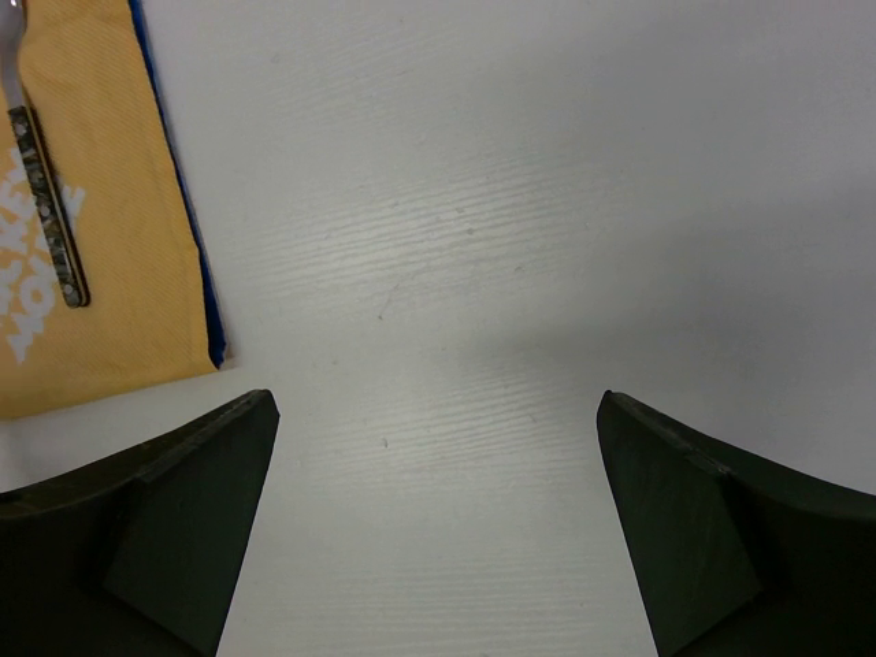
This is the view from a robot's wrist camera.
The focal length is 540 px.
The forward distance from the fingertips along the tool axis to the metal spoon is 19.8cm.
Laterally, the metal spoon lies away from the gripper tips by 23.1cm to the left.
